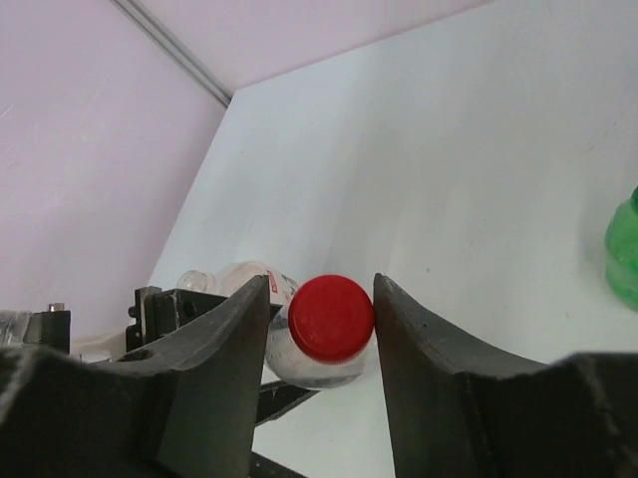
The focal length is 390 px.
Q1. In 'the green bottle at pixel (621, 238) is ___ the camera than the red cap at pixel (331, 314)', which phrase, farther from or closer to, would make the sentence right?
A1. farther from

Q2. Which way would a fan aimed from the green bottle at pixel (621, 238) at the red cap at pixel (331, 314) push the air, right or left as seen by the camera?
A2. left

Q3. To crop the red cap at pixel (331, 314) out of this picture while leaving the green bottle at pixel (621, 238) in, which edge, left or right, should the crop come from?
A3. left

Q4. Turn the image a quarter turn counterclockwise. Which of the red cap at pixel (331, 314) or the green bottle at pixel (621, 238) would then be further left?
A4. the green bottle

Q5. In a depth map from this camera where larger values mean farther, would the green bottle at pixel (621, 238) have a larger value than the red cap at pixel (331, 314)?
A5. yes

